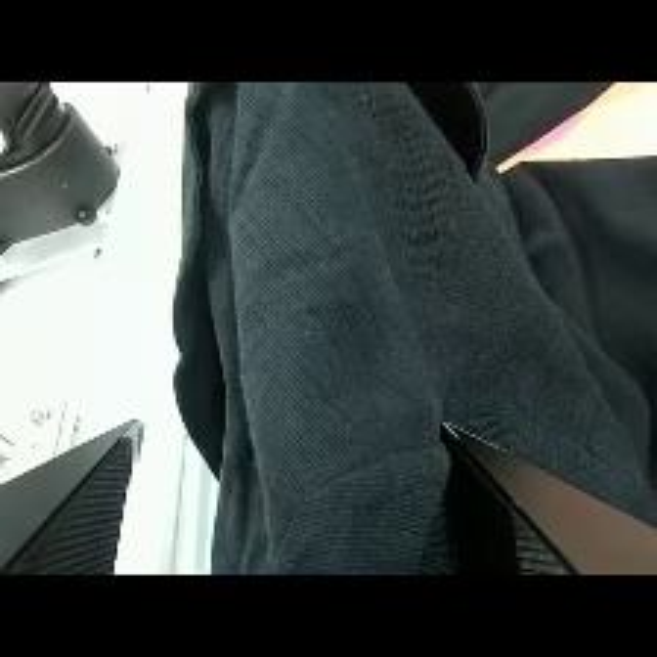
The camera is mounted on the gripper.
Query: What depth would a depth sensor at the camera report for the spot at pixel x=80, y=347?
Options: 319 millimeters | 1021 millimeters | 571 millimeters | 1825 millimeters
Result: 571 millimeters
Query: Would the spot at pixel x=54, y=388 be more than 200 millimeters from the camera in this shot?
Options: Yes | No
Result: Yes
Query: Depth ordering question: the spot at pixel x=145, y=224 in front of the spot at pixel x=526, y=203 relative to the camera?
Options: No | Yes
Result: No
Query: For this image, determine the depth of the spot at pixel x=649, y=335.
Options: 377 millimeters | 765 millimeters
Result: 377 millimeters
Query: Is it the spot at pixel x=86, y=197 or the spot at pixel x=33, y=376 that's farther from the camera?
Options: the spot at pixel x=86, y=197 | the spot at pixel x=33, y=376
Result: the spot at pixel x=86, y=197
